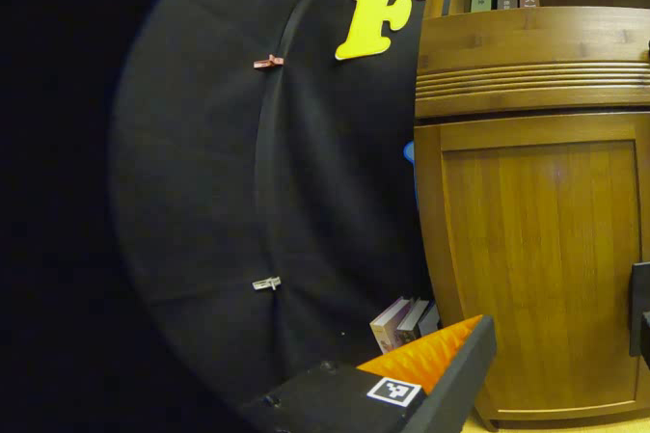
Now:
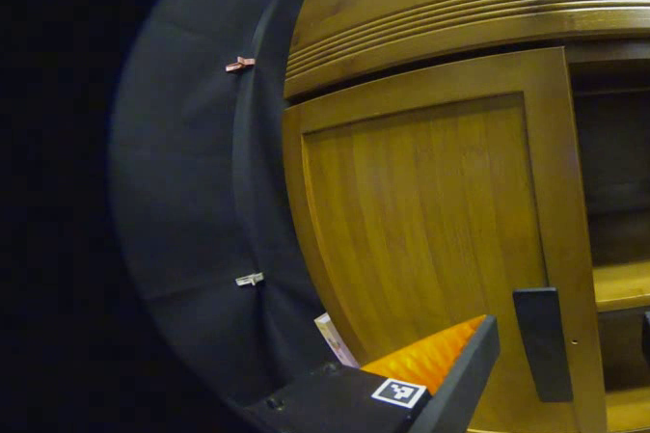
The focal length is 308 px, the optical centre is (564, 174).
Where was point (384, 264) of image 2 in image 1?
[516, 259]
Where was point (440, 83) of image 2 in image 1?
[579, 128]
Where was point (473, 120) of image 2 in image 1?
[602, 155]
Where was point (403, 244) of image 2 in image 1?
[538, 242]
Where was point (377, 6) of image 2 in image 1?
[516, 53]
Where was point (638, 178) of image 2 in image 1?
out of view
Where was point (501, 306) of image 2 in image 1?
[607, 283]
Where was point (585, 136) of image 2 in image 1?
hidden
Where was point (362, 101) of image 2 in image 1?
[510, 133]
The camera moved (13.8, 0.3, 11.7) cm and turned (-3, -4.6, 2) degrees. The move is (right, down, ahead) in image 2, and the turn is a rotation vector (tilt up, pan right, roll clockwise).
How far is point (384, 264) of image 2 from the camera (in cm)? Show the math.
Match in image 1: (516, 259)
Lens distortion: too large to triangulate
Estimated depth ≈ 23.2 cm
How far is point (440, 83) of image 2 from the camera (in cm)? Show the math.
Match in image 1: (579, 128)
Lens distortion: too large to triangulate
Estimated depth ≈ 21.6 cm
